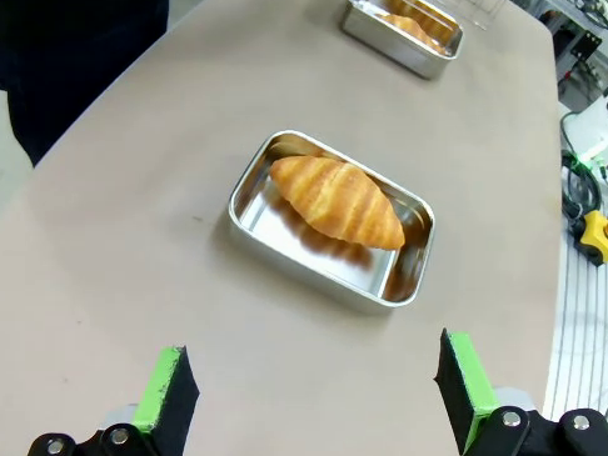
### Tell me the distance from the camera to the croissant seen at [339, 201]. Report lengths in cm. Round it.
42cm.

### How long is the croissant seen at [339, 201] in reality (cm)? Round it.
12cm.

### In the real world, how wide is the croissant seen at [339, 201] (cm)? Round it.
7cm.

